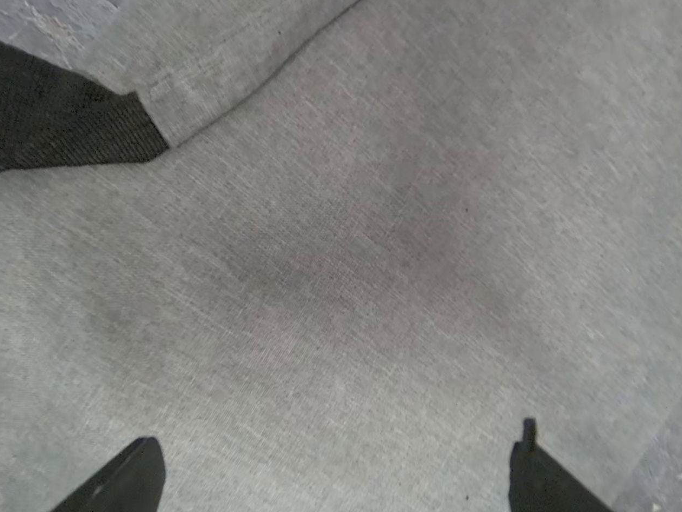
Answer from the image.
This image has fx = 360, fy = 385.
Taking depth into account, the spot at (x=159, y=105) and the spot at (x=663, y=147) are 23 cm apart.
The direct distance between the spot at (x=75, y=92) and the spot at (x=267, y=33) works out to 8 cm.
The camera sees the spot at (x=531, y=248) at a depth of 17 cm.
From the lens, the spot at (x=159, y=105) is about 15 cm away.
The camera sees the spot at (x=75, y=92) at a depth of 15 cm.
